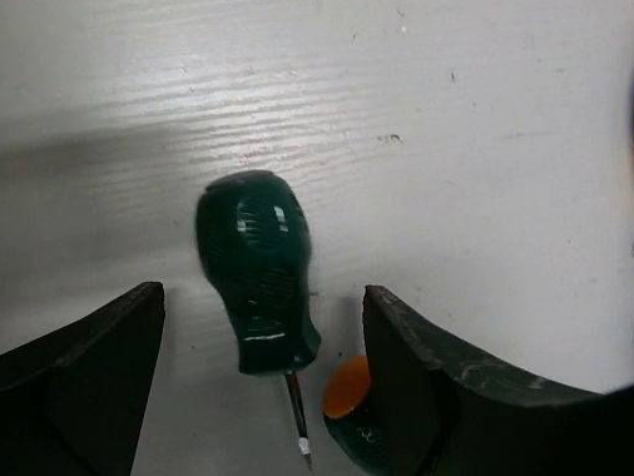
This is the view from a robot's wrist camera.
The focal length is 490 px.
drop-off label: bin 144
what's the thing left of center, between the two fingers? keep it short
screwdriver with a dark green handle
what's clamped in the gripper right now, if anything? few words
nothing, jaws are open
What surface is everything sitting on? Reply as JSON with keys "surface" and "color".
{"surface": "flat, scuffed surface", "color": "light grey"}
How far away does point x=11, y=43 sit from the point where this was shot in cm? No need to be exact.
15 centimeters
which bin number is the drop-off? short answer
bin 144
